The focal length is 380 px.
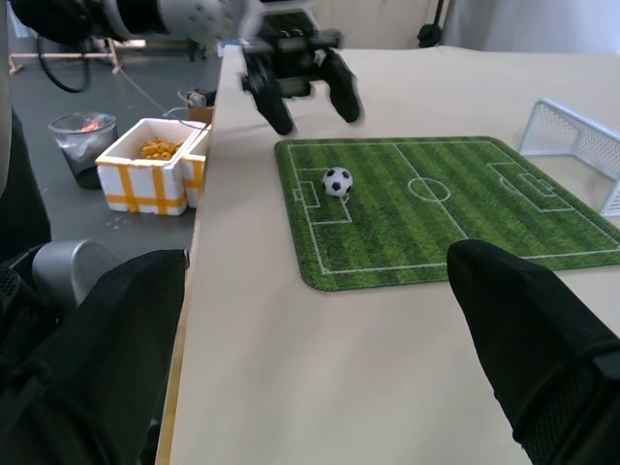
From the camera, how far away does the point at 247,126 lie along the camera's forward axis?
398 mm

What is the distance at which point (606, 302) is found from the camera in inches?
8.47

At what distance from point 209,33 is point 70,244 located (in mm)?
244

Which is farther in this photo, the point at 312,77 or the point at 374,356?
the point at 312,77

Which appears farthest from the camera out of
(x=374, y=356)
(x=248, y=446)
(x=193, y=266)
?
(x=193, y=266)

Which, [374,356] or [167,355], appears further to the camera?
[374,356]

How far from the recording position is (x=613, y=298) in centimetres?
21.8

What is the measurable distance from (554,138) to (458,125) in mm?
101

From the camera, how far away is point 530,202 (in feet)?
0.98

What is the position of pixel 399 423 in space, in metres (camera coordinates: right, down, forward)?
(0.039, 0.079, 0.157)

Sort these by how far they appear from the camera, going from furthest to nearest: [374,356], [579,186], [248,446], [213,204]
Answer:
1. [579,186]
2. [213,204]
3. [374,356]
4. [248,446]

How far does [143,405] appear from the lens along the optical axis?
7.3 centimetres

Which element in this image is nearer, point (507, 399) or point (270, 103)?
point (507, 399)

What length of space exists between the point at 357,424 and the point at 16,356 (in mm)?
305

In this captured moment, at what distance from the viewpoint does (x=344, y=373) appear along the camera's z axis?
0.574ft

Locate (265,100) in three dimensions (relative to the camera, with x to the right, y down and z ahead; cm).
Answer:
(-2.7, -8.9, 25.8)

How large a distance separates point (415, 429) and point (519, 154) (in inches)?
12.37

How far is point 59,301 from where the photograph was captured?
368 millimetres

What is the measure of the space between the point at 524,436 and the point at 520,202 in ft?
0.88

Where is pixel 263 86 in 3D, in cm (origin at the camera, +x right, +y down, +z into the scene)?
(-2.8, -9.8, 25.8)

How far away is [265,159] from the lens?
341mm

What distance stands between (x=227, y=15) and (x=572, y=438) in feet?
1.15

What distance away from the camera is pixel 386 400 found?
0.17m
